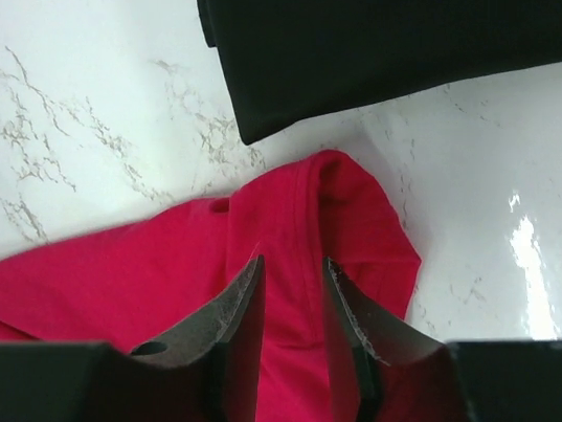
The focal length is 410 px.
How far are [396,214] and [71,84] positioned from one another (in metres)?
0.199

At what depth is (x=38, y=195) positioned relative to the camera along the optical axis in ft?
0.900

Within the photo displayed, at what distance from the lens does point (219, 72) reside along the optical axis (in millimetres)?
197

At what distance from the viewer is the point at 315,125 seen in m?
0.181

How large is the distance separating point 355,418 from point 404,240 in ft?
0.352

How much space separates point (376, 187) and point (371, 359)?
0.365 ft

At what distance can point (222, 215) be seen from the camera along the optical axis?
198mm

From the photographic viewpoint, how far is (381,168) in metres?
0.171

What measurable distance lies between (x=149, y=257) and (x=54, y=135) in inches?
3.95

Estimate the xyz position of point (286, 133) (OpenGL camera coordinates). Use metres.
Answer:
(0.003, 0.035, -0.188)

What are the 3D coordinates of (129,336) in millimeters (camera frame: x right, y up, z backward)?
(-92, -76, -251)

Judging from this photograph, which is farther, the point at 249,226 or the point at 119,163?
the point at 119,163

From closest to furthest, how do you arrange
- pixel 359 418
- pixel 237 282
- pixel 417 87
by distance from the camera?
pixel 359 418
pixel 237 282
pixel 417 87

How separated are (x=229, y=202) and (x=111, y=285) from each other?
0.110 meters

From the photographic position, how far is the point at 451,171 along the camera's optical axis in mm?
159

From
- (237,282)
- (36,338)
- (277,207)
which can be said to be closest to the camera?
(237,282)

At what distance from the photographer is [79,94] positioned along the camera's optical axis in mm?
241

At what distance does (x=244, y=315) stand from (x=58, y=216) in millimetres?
222

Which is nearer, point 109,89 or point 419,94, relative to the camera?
point 419,94

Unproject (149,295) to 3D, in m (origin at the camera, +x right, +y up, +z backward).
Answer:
(-0.076, -0.049, -0.238)

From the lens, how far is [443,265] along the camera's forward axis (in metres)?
0.168

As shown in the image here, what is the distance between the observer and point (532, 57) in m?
0.129
